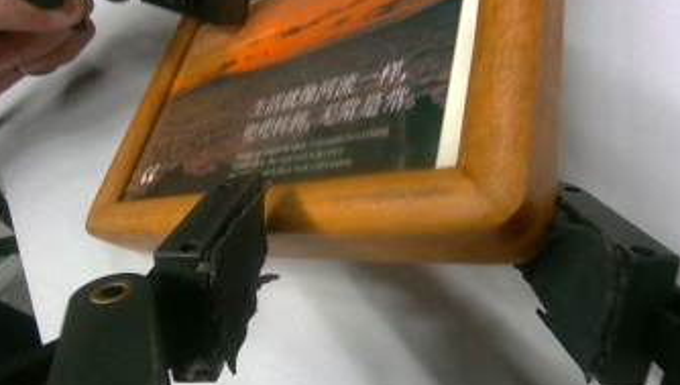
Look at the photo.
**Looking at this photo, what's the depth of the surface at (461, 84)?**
I'd say 0.084m.

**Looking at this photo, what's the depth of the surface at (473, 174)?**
I'd say 0.073m.

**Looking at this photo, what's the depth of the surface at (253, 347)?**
I'd say 0.147m.

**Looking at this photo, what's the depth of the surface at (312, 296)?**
I'd say 0.147m.

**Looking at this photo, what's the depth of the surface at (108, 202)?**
I'd say 0.174m.

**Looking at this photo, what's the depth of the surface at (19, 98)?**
I'd say 0.295m.

